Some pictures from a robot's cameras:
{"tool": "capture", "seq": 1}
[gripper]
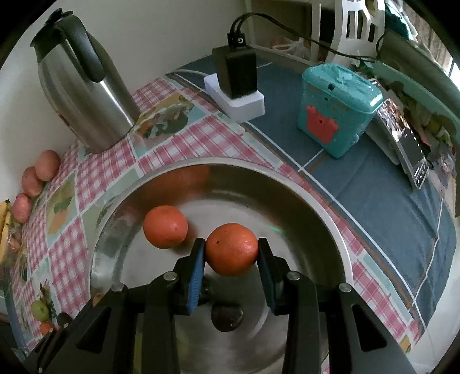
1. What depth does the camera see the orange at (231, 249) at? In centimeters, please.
~10.2 cm
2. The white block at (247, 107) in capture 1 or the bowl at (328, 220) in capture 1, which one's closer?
The bowl
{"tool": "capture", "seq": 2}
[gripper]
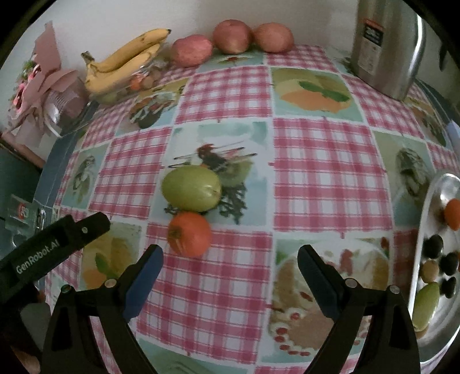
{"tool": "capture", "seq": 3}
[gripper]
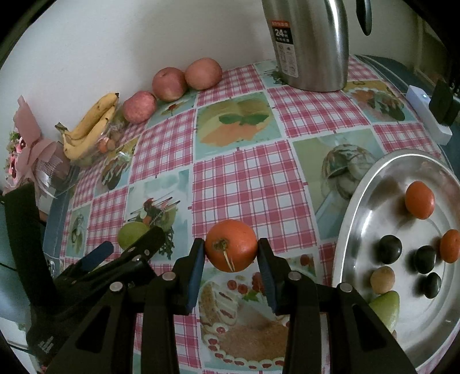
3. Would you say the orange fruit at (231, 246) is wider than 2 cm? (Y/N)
Y
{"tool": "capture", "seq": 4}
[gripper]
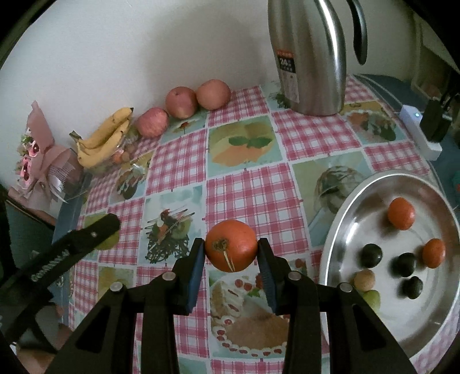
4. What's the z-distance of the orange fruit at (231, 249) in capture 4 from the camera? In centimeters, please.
~10.2 cm
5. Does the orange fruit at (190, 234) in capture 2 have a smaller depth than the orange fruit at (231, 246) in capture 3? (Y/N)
N
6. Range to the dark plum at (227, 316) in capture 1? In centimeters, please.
~10.9 cm
